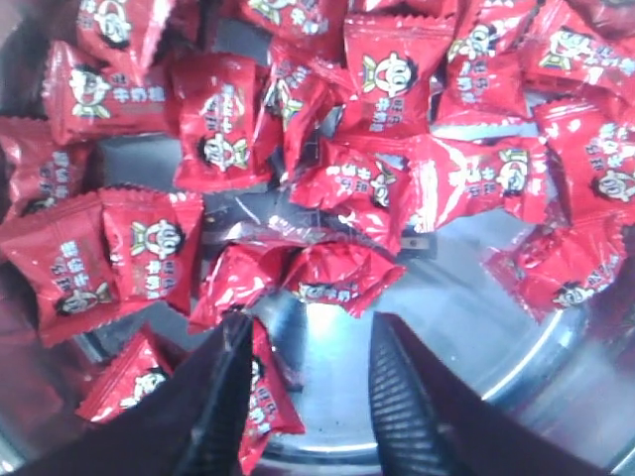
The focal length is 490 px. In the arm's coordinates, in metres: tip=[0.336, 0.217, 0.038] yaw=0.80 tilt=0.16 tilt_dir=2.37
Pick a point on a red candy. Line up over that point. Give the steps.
Red candy: pixel (347, 275)
Going straight down, the gripper lands at: (312, 294)
Gap right in the image: about 0.011 m
Gap up in the image: about 0.007 m
Image right, in the arm's axes = (cos(yaw), sin(yaw)) = (cos(0.80), sin(0.80)) = (0.697, 0.717)
Image up, in the arm's axes = (-sin(yaw), cos(yaw)) = (-0.717, 0.697)
Move = gap right * image right + gap up * image up = 0.011 * (0.697, 0.717) + 0.007 * (-0.717, 0.697) = (0.003, 0.013) m
New position = tip + move = (0.336, 0.217) + (0.003, 0.013) = (0.339, 0.230) m
Distance to move = sqrt(0.003^2 + 0.013^2) = 0.013 m
Lined up before the move (within 0.02 m)? 0.013 < 0.02, so yes
